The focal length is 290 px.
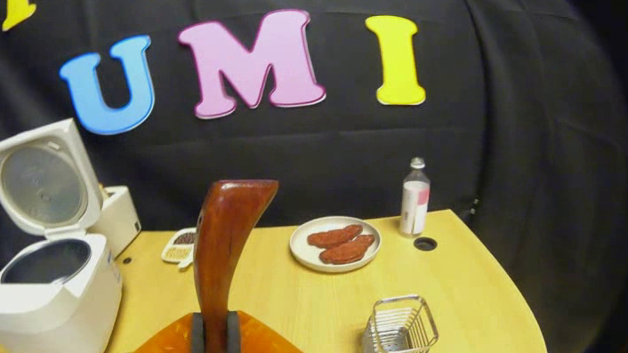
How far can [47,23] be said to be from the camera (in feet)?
1.582

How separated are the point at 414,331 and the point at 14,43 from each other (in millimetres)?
1381

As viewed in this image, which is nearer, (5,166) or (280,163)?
(5,166)

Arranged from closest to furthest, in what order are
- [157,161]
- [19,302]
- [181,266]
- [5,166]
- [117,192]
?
[19,302], [5,166], [181,266], [117,192], [157,161]

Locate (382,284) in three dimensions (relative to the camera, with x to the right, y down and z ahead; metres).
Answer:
(0.145, 0.220, 0.496)

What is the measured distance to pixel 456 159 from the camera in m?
0.898

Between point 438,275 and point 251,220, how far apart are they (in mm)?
520

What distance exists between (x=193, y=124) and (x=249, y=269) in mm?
463

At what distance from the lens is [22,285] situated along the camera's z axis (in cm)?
18.9

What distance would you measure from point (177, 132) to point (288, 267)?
1.655 ft

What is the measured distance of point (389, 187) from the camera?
0.877m

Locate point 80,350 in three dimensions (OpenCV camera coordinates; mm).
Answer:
(-285, 278, 216)

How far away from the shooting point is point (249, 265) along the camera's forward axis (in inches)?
22.49

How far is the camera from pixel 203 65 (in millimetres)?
672

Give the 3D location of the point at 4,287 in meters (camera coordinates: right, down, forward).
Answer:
(-0.382, 0.172, 0.171)

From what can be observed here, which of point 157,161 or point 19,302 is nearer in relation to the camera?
point 19,302

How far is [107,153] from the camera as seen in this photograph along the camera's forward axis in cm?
68.4

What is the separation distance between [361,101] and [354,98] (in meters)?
0.024

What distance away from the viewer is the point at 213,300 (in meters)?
0.106

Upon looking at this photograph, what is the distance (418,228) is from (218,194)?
621 mm

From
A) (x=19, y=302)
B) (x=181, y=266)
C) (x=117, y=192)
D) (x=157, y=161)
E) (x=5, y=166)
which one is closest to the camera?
(x=19, y=302)

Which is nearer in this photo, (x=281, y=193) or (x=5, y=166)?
(x=5, y=166)

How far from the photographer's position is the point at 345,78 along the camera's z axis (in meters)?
0.758
